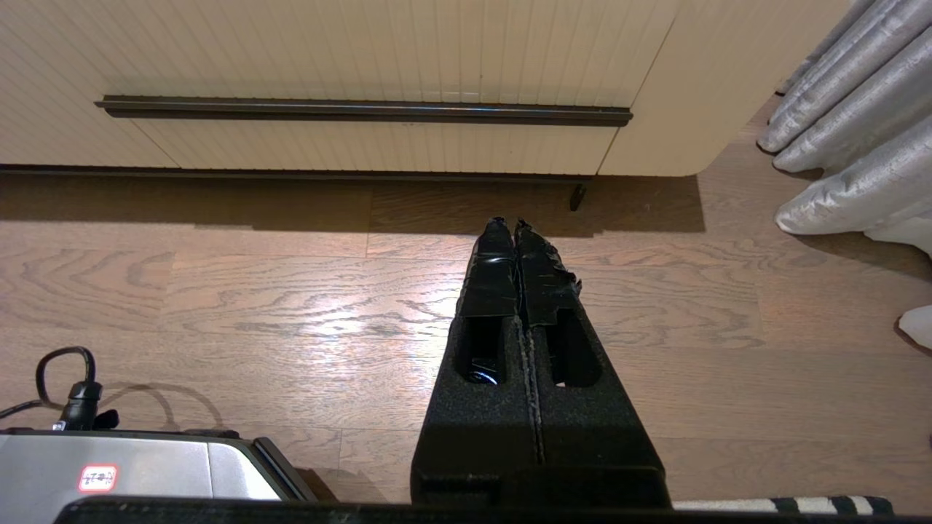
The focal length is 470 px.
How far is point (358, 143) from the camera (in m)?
0.601
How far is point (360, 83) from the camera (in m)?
0.496
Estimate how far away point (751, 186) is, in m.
0.796
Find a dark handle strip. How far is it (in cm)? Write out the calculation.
Location: (121, 106)
Edges: (97, 106), (631, 117)
Span in pixels = √((631 - 97)² + (117 - 106)²) = 534 px
Actual span ≈ 59.1 cm
Distance from the camera = focal length · actual span / span in pixels = 470 · 59.1 / 534 = 52.0 cm
